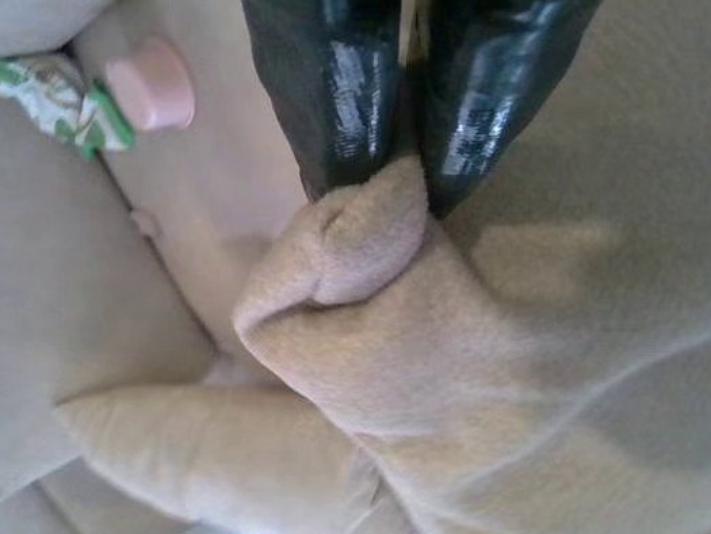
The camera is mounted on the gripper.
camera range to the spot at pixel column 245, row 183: 49.1 centimeters.
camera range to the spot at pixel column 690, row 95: 9.7 centimeters.
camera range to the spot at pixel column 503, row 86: 6.1 centimeters.
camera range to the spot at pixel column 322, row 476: 55.9 centimeters.
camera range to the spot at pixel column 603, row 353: 9.3 centimeters.
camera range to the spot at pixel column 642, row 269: 9.2 centimeters.
